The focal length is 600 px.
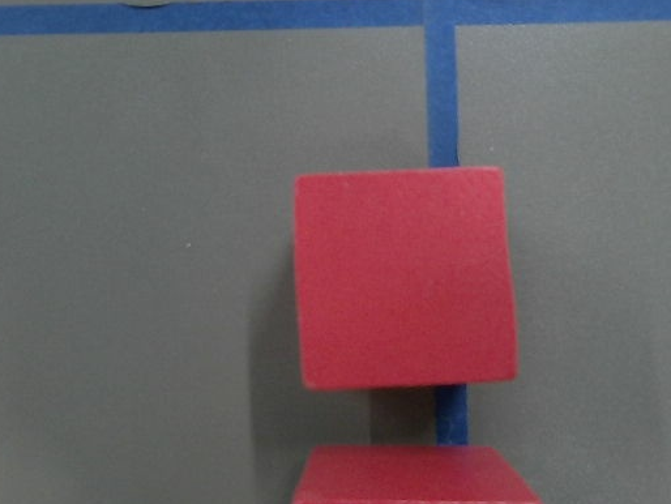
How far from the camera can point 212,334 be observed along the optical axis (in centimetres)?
19.1

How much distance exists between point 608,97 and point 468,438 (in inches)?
4.62

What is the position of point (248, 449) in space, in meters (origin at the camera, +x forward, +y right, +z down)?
(0.188, -0.027, 0.061)

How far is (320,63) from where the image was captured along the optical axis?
0.195 metres

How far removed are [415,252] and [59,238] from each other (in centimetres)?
12.0

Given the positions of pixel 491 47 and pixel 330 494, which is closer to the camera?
pixel 330 494

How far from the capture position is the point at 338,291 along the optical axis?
14.1cm

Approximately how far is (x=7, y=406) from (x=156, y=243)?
6.8cm

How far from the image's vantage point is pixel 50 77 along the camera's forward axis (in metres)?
0.199

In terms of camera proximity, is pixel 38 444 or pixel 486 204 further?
pixel 38 444

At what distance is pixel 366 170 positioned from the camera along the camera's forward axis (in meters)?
0.192

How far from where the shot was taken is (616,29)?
7.52 inches

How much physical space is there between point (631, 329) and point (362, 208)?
0.102 m

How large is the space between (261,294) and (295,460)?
52 mm

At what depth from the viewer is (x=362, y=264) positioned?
0.141 m

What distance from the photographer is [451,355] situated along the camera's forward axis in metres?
0.138

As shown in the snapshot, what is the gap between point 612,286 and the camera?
0.611ft

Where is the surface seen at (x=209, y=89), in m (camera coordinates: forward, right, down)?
(0.196, -0.041, -0.053)

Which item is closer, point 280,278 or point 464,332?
point 464,332

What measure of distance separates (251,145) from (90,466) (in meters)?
0.111

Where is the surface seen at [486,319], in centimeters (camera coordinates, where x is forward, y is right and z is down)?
(13.8, 3.5, 1.6)
